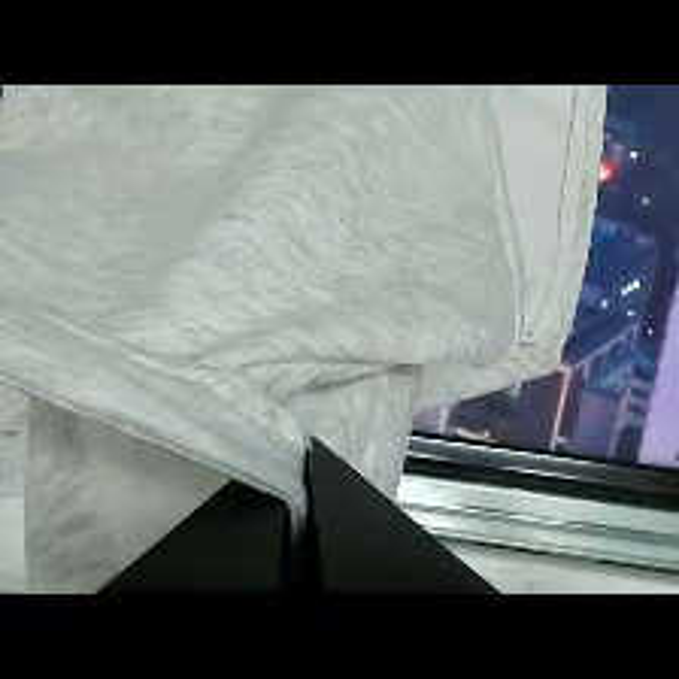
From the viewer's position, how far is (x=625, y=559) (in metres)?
0.443

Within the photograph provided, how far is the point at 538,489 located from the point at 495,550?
0.048 metres

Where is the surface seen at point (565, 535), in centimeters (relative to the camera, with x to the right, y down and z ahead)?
(17.3, 10.1, 44.5)

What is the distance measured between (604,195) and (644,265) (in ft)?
0.155

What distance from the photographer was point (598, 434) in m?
0.430

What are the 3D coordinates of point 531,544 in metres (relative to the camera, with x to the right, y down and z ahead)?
(0.153, 0.108, 0.448)

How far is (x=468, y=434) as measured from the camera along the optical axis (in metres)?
0.438

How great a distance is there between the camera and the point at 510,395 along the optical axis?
43.0cm

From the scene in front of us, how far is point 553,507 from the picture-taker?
17.44 inches

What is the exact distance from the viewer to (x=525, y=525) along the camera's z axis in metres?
0.447

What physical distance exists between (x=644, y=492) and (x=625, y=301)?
0.398ft

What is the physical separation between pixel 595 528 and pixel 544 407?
0.087 metres

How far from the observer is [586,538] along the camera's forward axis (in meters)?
0.444

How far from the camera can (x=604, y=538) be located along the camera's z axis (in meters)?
0.443

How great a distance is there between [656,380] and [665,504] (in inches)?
3.16

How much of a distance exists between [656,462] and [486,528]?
111 mm

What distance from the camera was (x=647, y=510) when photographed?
1.432ft

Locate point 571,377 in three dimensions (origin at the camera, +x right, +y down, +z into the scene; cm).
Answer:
(16.9, 0.0, 42.4)
